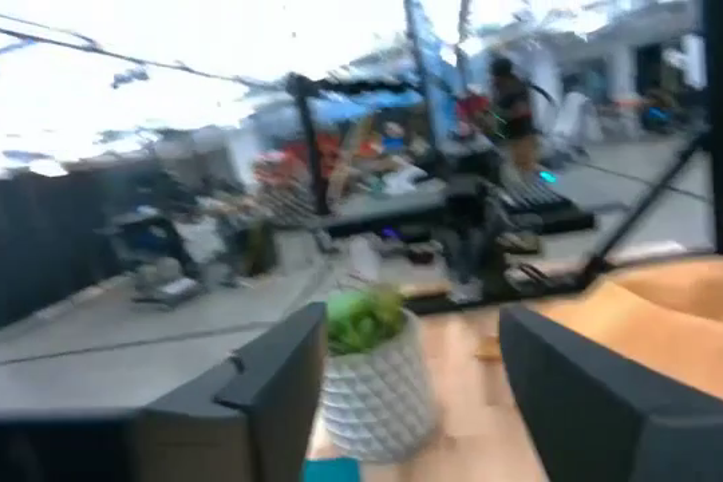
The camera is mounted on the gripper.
> how much to nudge the hand left or right for the green toy vegetable
left by 0.8 in
> how far do I still have to push forward to be even with the green toy vegetable
12.2 in
